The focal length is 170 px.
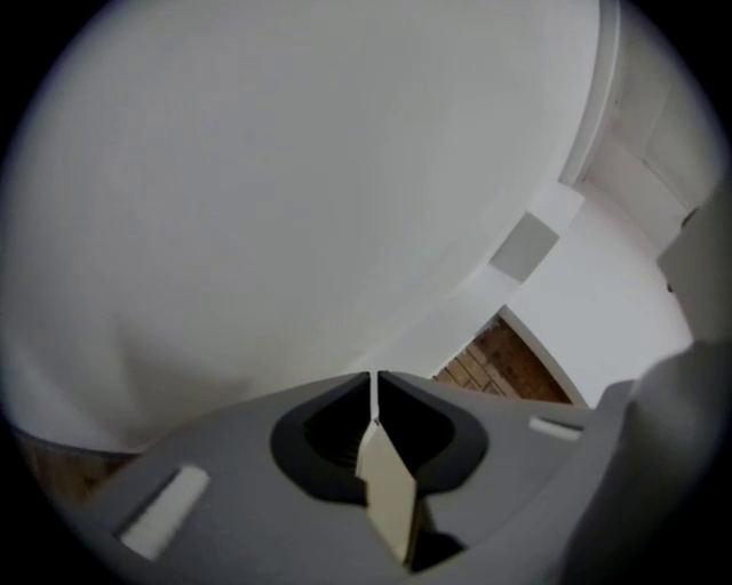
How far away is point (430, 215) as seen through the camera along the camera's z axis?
21.3cm

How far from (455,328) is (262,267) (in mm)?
540

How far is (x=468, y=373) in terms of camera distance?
60.1 cm

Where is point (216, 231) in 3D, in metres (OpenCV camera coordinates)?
(-0.107, -0.041, 0.094)

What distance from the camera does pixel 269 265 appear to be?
13.8 centimetres

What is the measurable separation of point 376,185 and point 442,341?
0.487m

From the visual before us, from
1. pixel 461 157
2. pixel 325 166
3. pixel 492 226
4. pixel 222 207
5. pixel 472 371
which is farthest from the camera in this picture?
pixel 472 371

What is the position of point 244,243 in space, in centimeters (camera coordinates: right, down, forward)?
(-9.5, -3.5, 11.2)

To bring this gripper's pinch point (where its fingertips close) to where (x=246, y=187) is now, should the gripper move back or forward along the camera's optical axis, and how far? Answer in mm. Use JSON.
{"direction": "back", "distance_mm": 21}

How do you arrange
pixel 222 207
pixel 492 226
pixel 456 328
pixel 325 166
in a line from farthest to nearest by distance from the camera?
pixel 456 328
pixel 492 226
pixel 325 166
pixel 222 207

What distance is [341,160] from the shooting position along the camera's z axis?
111 mm

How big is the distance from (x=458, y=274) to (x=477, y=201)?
25.9 centimetres

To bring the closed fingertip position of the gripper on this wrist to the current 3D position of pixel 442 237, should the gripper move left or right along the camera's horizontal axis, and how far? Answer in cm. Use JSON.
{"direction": "right", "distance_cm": 11.2}

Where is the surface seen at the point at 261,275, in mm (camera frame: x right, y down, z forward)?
(-96, -12, 138)

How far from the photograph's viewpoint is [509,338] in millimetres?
615

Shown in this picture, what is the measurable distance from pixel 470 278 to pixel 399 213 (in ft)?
1.666

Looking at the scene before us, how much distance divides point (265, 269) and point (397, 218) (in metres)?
0.147

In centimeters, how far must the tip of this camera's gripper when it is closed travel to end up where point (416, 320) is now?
45.2

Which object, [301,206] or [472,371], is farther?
[472,371]

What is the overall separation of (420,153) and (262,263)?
0.579 feet

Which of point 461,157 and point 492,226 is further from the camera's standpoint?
point 492,226

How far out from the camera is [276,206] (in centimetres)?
11.0

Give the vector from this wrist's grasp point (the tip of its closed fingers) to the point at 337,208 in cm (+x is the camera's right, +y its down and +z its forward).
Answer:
(-3.5, -12.4, 3.0)

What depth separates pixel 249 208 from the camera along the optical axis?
0.099 m

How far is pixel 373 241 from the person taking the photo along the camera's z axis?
19.2 centimetres

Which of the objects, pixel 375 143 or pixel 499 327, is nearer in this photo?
pixel 375 143

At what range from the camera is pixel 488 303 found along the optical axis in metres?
0.517
